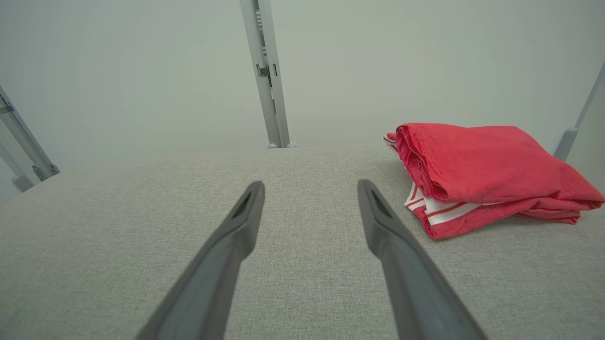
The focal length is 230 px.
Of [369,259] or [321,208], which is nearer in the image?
[369,259]

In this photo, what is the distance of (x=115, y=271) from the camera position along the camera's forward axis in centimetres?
26.0

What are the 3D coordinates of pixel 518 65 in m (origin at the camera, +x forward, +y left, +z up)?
(0.616, -0.600, 0.289)

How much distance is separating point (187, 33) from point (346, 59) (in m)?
0.470

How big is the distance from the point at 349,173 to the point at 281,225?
0.148 meters

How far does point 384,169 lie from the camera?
0.378m

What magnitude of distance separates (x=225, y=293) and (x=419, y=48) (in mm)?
750

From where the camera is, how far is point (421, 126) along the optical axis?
0.998 ft

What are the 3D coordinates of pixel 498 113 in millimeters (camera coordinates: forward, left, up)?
(688, -597, 171)

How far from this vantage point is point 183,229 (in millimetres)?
303

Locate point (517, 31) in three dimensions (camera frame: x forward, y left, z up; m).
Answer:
(0.576, -0.563, 0.362)

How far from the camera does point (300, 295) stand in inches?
8.55

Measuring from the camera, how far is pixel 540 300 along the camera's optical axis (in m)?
0.188

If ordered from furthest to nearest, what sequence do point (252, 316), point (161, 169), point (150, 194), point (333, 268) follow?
point (161, 169) → point (150, 194) → point (333, 268) → point (252, 316)

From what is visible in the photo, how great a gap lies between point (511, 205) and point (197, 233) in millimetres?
361

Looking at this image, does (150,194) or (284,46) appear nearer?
(150,194)

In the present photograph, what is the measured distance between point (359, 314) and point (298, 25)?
26.54 inches

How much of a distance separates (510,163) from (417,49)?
496 millimetres

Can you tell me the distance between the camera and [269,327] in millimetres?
199

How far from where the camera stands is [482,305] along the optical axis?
192mm

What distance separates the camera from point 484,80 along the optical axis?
64.8 cm

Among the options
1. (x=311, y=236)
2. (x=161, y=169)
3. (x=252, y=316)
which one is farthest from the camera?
(x=161, y=169)

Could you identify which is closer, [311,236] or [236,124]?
[311,236]
